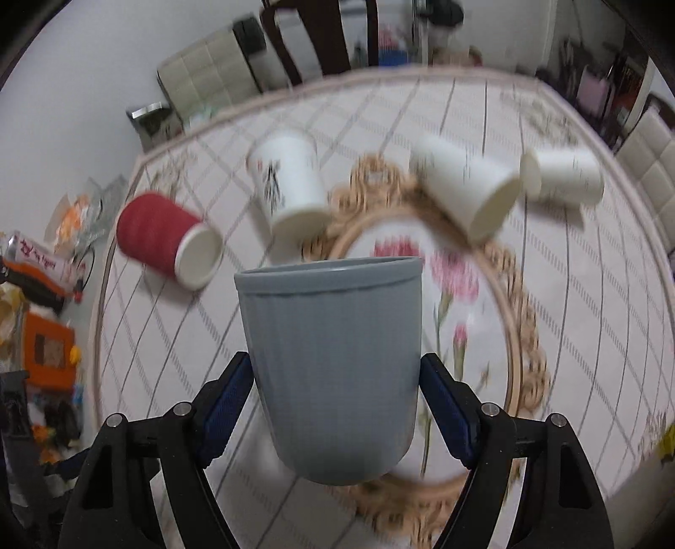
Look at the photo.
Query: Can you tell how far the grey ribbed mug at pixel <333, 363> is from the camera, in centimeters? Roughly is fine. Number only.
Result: 8
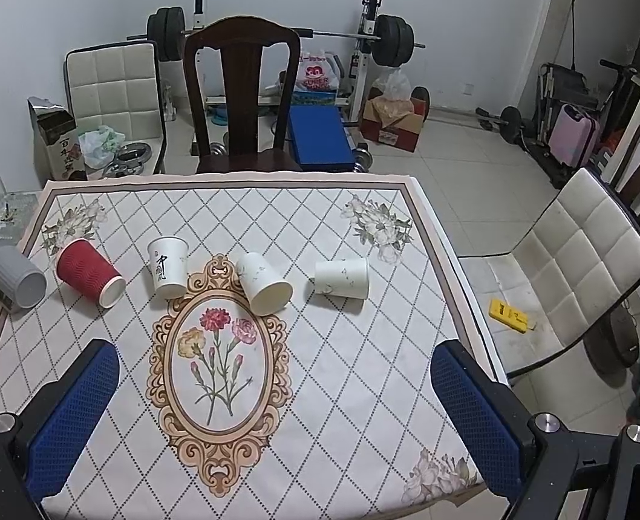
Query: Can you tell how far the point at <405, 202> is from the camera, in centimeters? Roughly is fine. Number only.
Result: 83
